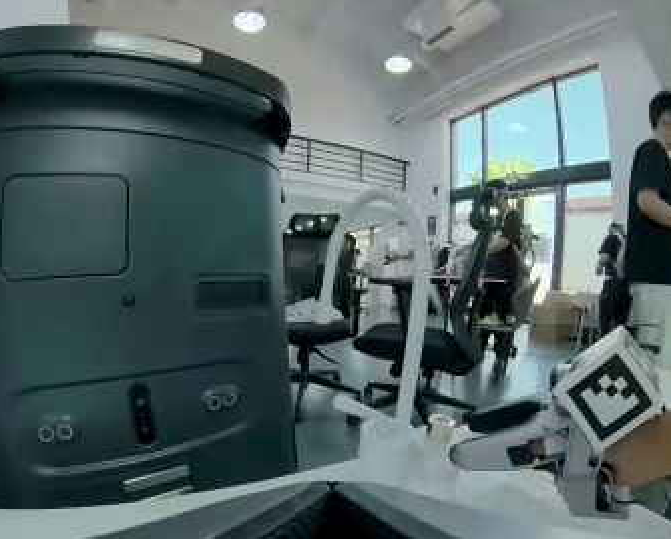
the dark machine near column 111, row 264 depth estimate - 30.2 centimetres
the point at column 436, row 194 to the point at column 209, row 441 straight line - 570.8 centimetres
estimated 3D distance, the point at column 264, row 441 to the dark machine near column 111, row 264 - 35.7 centimetres
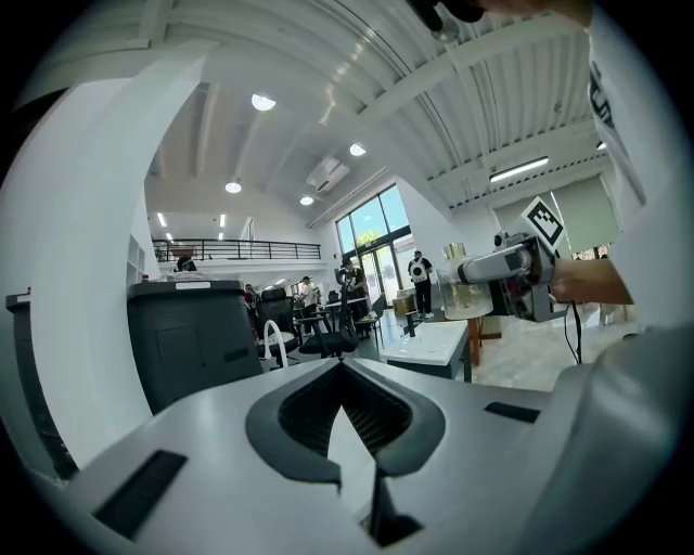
the bottle near column 468, row 296 depth estimate - 17.0 centimetres
the point at column 393, row 297 to the point at column 288, row 151 straight line - 520.7 centimetres
estimated 3D distance, the bottle near column 468, row 296 to the point at column 424, row 173 - 263.6 centimetres
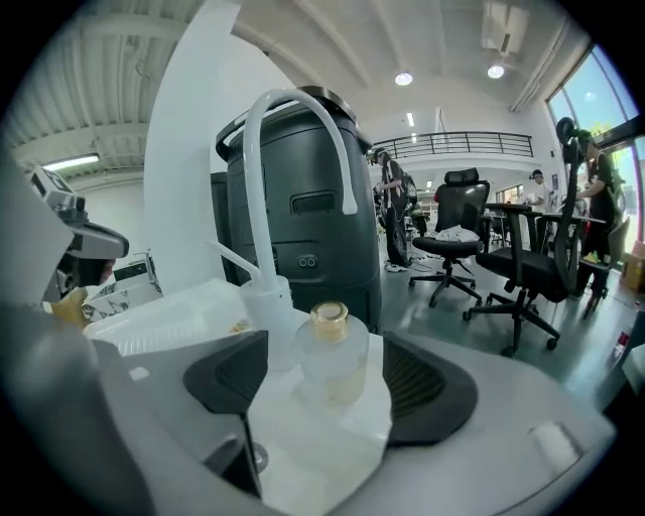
the point at column 214, row 271 depth estimate - 45.1 centimetres
the point at column 351, row 290 to the point at column 214, row 271 straight line - 45.4 centimetres
estimated 3D distance, the point at column 196, row 196 to the point at column 444, row 294 - 162.6 centimetres
